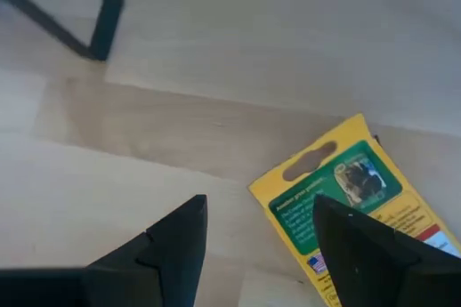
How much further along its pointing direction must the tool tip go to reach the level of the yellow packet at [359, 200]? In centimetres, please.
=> 3.4 cm
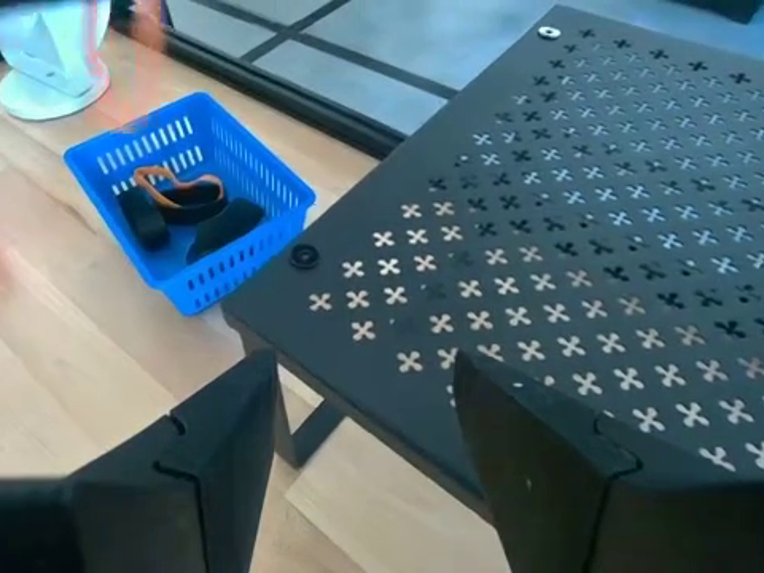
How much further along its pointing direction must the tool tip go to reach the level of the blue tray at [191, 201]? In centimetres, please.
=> 28.3 cm
